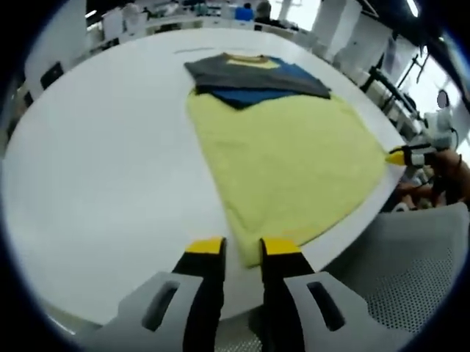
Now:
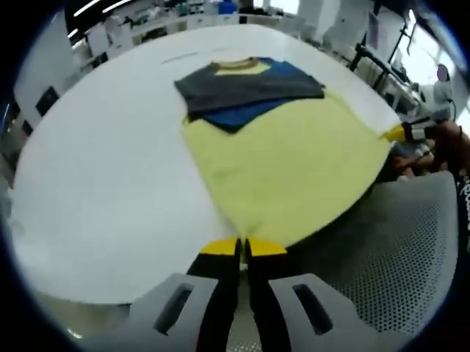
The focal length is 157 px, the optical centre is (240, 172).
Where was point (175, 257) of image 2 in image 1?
hidden
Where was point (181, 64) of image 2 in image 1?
[194, 55]
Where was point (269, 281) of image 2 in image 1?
on the gripper
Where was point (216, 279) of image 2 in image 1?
on the gripper
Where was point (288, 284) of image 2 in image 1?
on the gripper
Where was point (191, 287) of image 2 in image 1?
on the gripper
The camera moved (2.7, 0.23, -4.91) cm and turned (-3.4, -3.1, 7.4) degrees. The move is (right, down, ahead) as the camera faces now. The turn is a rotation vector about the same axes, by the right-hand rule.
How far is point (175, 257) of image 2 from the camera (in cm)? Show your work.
Match in image 1: hidden, so can't triangulate
Estimated depth ≈ 14.8 cm
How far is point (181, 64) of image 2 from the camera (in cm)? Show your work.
Match in image 1: (194, 55)
Lens distortion: too large to triangulate
Estimated depth ≈ 35.5 cm
